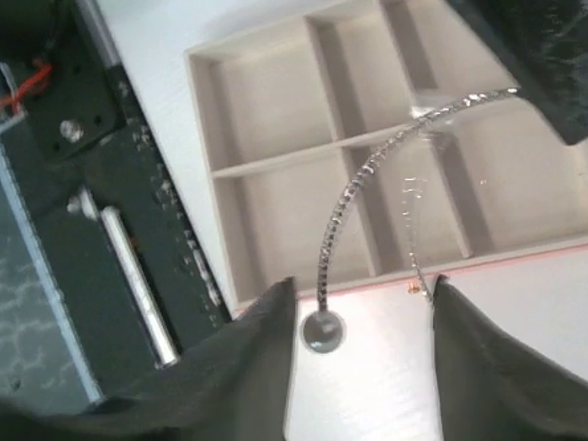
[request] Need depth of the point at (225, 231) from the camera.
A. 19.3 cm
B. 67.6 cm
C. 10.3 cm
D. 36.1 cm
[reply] D
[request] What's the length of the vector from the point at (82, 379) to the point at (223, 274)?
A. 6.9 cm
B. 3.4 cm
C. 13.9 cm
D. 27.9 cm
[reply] C
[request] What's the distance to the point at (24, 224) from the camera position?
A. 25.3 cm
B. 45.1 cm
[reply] B
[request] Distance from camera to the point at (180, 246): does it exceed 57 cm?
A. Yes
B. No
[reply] B
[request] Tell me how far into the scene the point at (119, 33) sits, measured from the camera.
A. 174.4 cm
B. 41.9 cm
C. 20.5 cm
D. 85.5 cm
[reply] B
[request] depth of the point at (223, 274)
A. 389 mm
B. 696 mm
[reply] A
